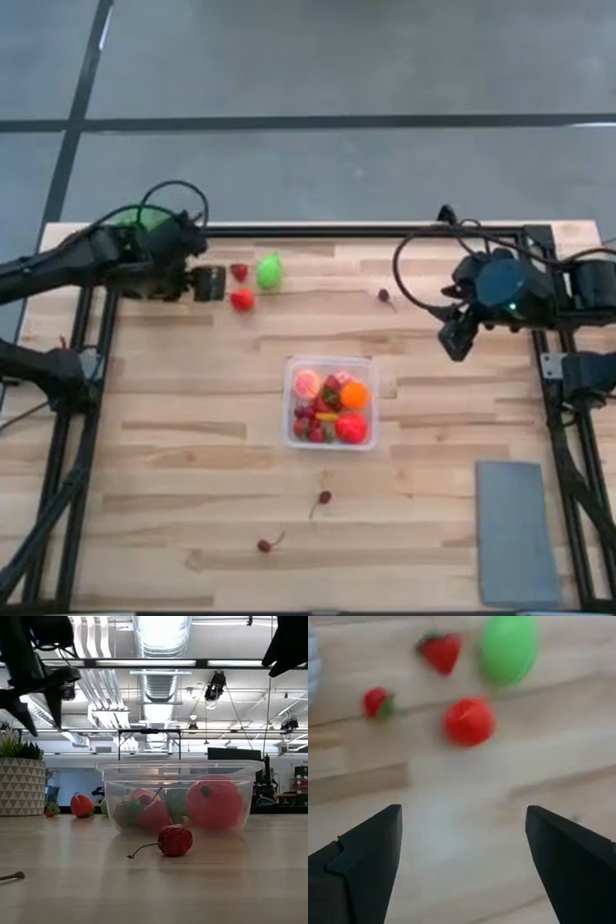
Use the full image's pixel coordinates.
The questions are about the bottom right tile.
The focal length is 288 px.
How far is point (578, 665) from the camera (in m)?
0.307
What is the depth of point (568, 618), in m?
0.305
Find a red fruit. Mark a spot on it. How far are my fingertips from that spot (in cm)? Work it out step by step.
Where the fingertips would meet: pixel (465, 817), depth ≈ 11.0 cm
Red fruit: pixel (470, 722), depth ≈ 23.7 cm
Forward = object depth − fingertip depth = 23.7 − 11.0 = 12.7 cm
Right of the fingertips ≈ 1.5 cm
Down from the fingertips ≈ -5.6 cm
Total distance = √(forward² + right² + down²) = √(12.7² + 1.5² + (-5.6)²) = 14.0 cm
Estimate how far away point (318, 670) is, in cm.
23.8
